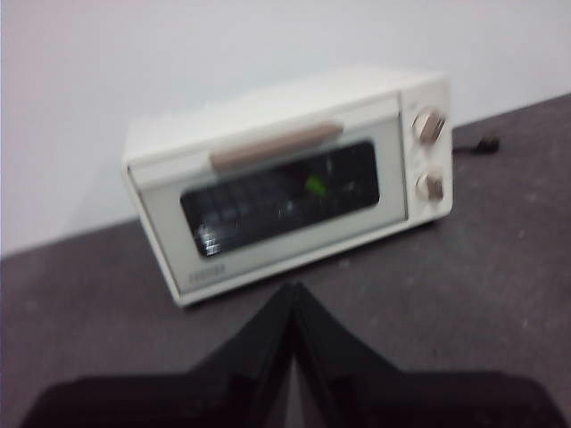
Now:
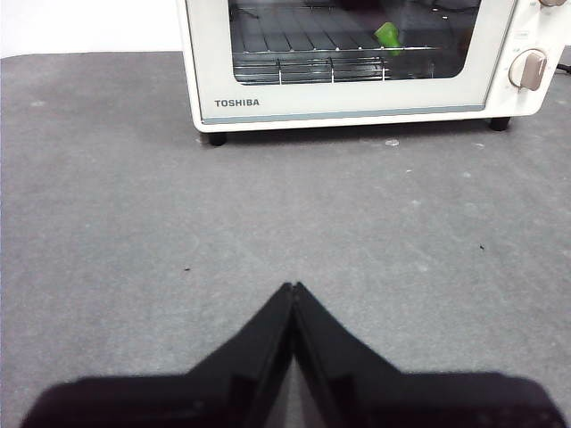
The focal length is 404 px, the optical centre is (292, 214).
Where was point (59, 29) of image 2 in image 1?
[37, 225]
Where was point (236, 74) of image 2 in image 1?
[201, 250]
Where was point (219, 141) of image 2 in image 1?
[199, 303]
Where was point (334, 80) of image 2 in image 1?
[284, 230]
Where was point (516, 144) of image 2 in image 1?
[444, 238]
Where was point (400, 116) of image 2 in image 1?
[343, 243]
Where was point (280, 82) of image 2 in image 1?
[239, 245]
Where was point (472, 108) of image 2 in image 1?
[399, 221]
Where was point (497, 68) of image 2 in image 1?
[406, 191]
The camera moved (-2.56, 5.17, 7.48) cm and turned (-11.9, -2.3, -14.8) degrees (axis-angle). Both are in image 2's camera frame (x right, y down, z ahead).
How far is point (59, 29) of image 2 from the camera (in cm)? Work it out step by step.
Match in image 1: (37, 225)
Lens distortion: small
With the camera's turn undone = (37, 225) rotated by (11.9, 2.3, 14.8) degrees = (68, 77)
Parallax in y = 77 − 29 = 48 px
Pixels from centre = 77 − 214 = -137 px
Depth = (focal length × move down − pixels from centre × move ahead) / parallax = (404 × 5.17 − (-137) × 7.48) / 48 = (2088.68 − (-1024.76)) / 48 = 3113.44 / 48 = 64.9 cm
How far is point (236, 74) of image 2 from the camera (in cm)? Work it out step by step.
Match in image 1: (201, 250)
Lens distortion: small
With the camera's turn undone = (201, 250) rotated by (11.9, 2.3, 14.8) degrees = (222, 144)
Parallax in y = 144 − 74 = 70 px
Pixels from centre = 144 − 214 = -70 px
Depth = (focal length × move down − pixels from centre × move ahead) / parallax = (404 × 5.17 − (-70) × 7.48) / 70 = (2088.68 − (-523.6)) / 70 = 2612.28 / 70 = 37.3 cm
